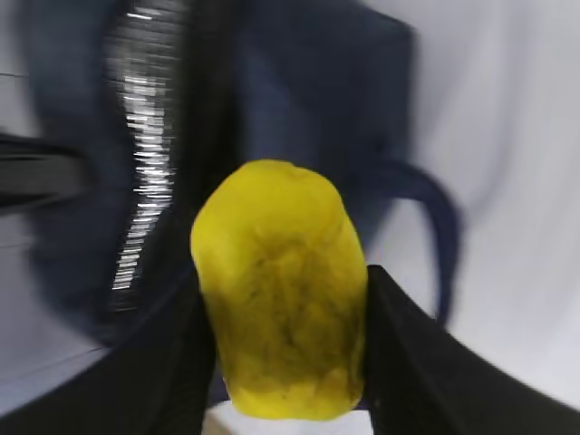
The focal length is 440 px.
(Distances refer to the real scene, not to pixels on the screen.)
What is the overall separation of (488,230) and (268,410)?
0.718ft

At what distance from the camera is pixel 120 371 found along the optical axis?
72 millimetres

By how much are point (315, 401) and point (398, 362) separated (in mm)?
31

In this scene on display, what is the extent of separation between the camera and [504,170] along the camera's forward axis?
0.272m

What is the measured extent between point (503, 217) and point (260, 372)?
22.0cm

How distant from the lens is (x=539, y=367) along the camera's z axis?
269 millimetres

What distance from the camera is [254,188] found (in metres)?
0.107

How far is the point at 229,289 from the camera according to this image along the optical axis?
10.2 cm

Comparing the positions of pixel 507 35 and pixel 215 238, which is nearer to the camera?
pixel 215 238

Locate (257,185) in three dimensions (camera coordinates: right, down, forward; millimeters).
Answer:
(-8, -4, 107)

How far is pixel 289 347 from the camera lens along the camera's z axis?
0.103m

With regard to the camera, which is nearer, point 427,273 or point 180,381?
point 180,381

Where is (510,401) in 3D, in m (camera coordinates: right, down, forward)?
(0.031, 0.028, 0.063)

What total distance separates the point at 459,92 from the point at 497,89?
0.073ft

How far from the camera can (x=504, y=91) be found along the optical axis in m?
0.268

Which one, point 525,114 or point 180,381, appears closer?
point 180,381

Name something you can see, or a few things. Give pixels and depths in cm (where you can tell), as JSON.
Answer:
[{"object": "lemon", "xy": [280, 290], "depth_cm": 10.2}, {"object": "bag", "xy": [299, 100]}]

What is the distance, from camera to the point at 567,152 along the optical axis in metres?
0.252
